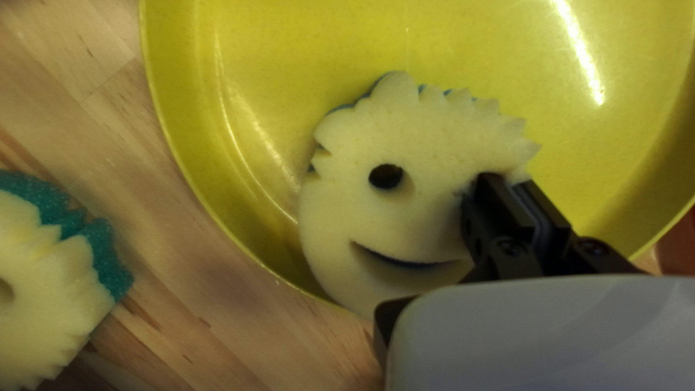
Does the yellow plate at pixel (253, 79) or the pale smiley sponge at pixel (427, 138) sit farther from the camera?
The yellow plate.
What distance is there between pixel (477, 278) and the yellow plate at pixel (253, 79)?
12.6 cm.
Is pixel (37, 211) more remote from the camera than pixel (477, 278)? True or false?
True.
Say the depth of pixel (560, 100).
17.8 cm.
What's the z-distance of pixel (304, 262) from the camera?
18.8 cm.
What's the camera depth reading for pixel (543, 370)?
6.2 cm.
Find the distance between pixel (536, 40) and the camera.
16.9 cm.
